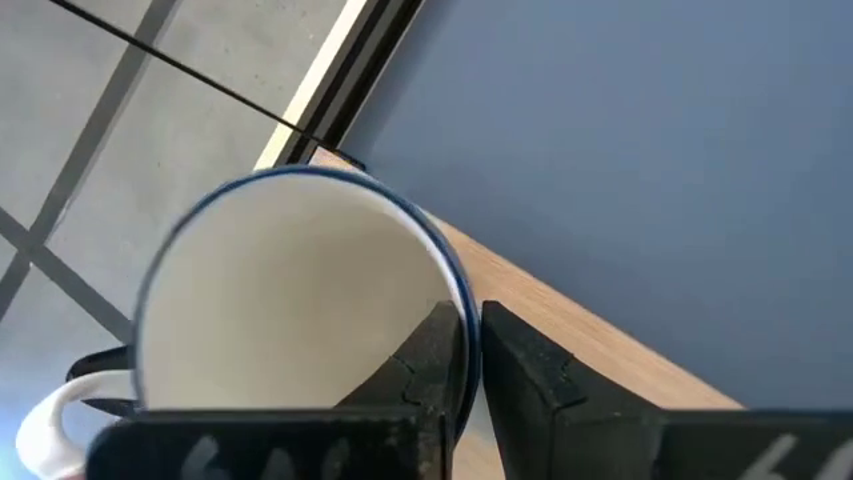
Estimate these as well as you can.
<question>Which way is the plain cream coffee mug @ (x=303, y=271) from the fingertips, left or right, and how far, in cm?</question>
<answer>Roughly 5.0 centimeters left for the plain cream coffee mug @ (x=303, y=271).</answer>
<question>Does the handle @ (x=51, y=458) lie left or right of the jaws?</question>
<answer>Left for the handle @ (x=51, y=458).</answer>
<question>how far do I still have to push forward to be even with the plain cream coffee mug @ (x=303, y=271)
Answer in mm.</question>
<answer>It's 29 millimeters.</answer>
